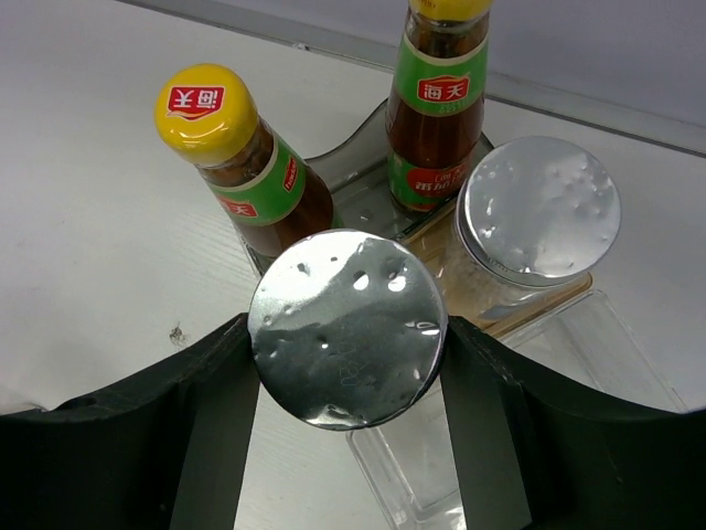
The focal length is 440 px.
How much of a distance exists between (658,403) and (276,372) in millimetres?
273

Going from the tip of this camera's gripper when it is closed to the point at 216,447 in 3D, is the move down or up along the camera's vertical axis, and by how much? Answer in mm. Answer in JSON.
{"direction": "down", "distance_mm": 22}

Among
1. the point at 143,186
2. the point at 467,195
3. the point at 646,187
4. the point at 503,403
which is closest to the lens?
the point at 503,403

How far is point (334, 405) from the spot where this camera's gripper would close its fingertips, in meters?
0.037

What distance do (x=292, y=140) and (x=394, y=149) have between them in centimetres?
13.3

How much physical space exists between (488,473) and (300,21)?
411 millimetres

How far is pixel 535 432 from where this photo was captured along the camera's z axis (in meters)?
0.069

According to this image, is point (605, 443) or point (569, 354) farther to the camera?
point (569, 354)

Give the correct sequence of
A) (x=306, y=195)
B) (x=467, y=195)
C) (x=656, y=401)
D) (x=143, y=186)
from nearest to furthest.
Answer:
(x=467, y=195) → (x=306, y=195) → (x=656, y=401) → (x=143, y=186)

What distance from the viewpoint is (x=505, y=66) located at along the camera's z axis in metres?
0.355

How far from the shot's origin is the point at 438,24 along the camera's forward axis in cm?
15.6

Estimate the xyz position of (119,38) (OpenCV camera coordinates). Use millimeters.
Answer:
(-213, -209, 398)

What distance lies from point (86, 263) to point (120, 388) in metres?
0.313

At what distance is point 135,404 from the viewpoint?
0.071 metres

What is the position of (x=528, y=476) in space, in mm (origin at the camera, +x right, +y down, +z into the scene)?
(30, 35, 71)

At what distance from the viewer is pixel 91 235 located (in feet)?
1.157

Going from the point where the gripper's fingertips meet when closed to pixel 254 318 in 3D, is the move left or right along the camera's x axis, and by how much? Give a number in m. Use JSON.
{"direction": "left", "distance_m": 0.027}

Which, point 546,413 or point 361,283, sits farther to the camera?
point 361,283

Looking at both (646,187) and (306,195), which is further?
(646,187)

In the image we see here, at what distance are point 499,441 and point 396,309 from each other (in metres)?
0.043

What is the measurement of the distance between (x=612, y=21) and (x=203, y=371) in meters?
0.332

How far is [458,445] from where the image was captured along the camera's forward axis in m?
0.119

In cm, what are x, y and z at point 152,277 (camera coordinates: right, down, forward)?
(-15.3, 1.1, 33.7)

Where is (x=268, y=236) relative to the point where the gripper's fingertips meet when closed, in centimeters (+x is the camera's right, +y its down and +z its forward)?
(-3.9, -3.3, 5.9)

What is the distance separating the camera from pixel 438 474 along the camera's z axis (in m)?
0.280

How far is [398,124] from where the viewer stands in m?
0.223

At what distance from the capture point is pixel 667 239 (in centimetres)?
29.9
